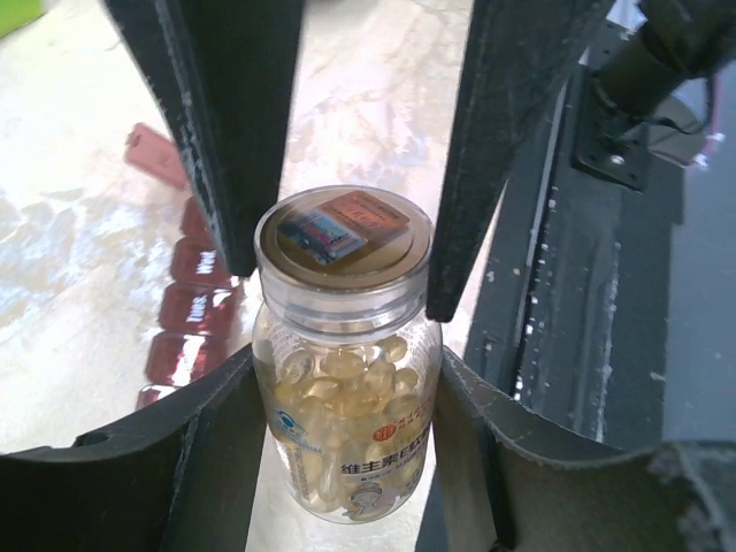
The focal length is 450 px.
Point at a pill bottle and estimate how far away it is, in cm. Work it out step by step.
Position in the image: (344, 438)
Endpoints: (253, 354), (441, 354)
Size in the image = 441 - 253 = 188 px
Physical size ≈ 4.7 cm
Depth = focal length × physical size / size in the image = 450 × 4.7 / 188 = 11.2 cm
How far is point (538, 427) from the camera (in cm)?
7.8
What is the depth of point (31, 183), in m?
0.274
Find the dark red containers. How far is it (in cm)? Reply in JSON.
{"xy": [190, 305], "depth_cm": 24.8}
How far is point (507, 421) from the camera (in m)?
0.082
